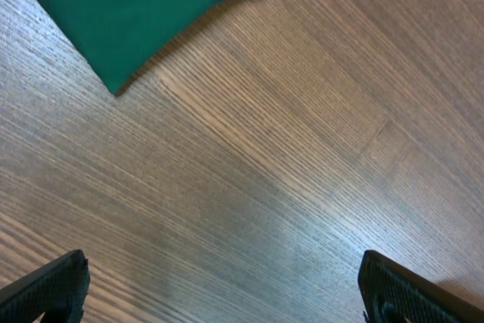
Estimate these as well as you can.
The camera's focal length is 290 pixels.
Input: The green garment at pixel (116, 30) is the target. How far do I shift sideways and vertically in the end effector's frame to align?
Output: left 5.8 cm, up 6.7 cm
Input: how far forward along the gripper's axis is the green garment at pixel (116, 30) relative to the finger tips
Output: 10.0 cm
